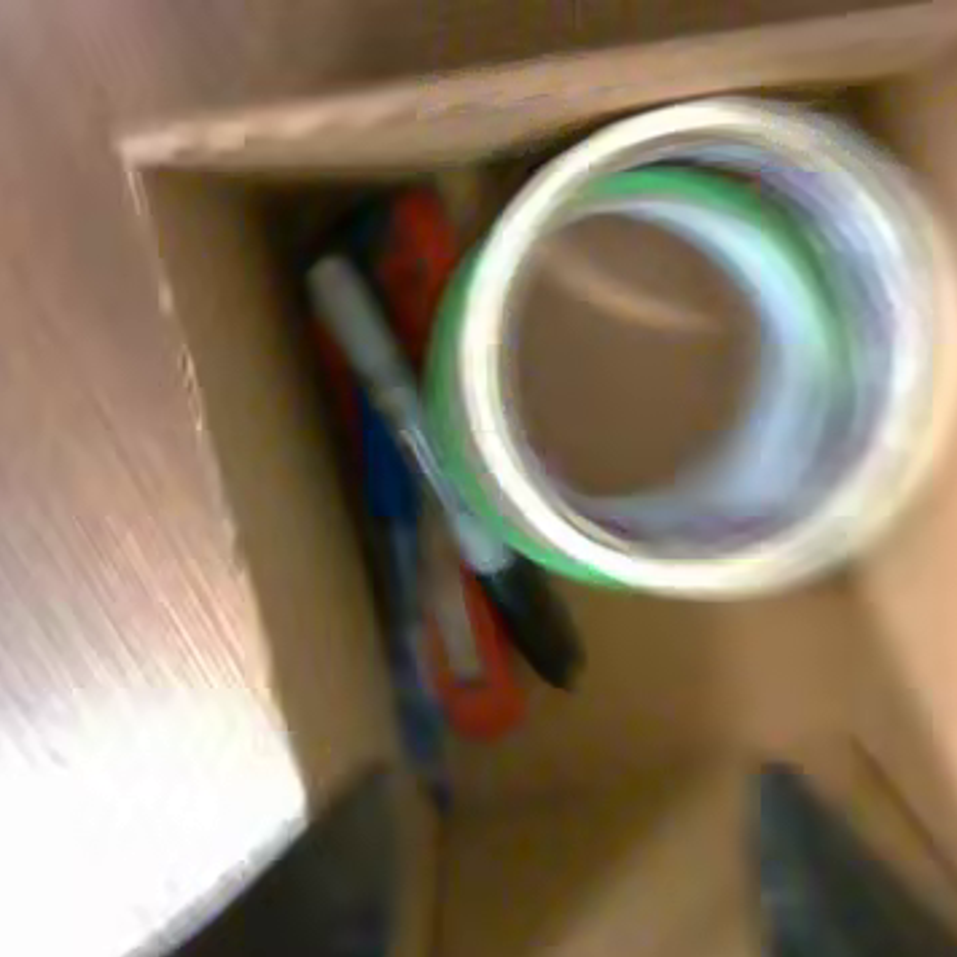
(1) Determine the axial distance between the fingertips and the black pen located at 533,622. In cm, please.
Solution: 14.0 cm
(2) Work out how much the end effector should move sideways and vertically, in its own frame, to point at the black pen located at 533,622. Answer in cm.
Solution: left 1.4 cm / down 7.1 cm
